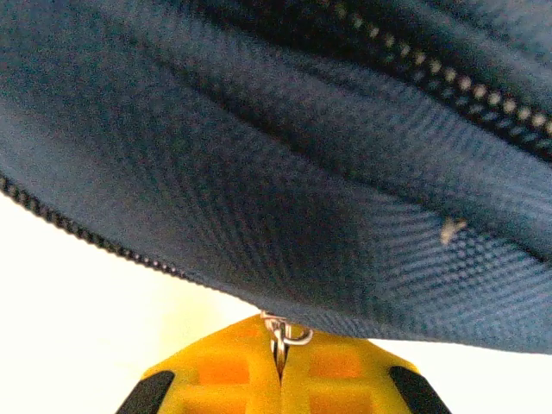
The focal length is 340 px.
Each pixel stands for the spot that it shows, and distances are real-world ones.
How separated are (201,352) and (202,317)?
65mm

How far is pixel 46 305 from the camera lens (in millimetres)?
125

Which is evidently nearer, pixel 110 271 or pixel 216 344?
pixel 216 344

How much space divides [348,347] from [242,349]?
2.2 centimetres

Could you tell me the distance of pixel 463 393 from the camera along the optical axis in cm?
14.2

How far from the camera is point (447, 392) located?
141mm

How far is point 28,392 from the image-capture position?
4.74 inches

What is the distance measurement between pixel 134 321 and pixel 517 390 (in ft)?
0.537

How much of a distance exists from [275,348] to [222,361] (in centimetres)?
1.1

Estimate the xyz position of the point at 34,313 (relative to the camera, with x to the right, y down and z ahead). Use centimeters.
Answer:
(-9.0, 4.0, 12.4)

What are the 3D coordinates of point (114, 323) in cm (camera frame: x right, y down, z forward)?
(-6.1, 4.5, 12.7)

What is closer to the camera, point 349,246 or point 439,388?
point 349,246

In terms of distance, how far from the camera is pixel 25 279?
12.5cm

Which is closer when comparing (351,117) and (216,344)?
(351,117)

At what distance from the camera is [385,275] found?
2.08 inches

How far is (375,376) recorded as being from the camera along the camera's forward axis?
2.38 inches

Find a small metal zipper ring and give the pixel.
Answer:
[278,332]

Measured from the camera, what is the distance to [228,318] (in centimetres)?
13.3
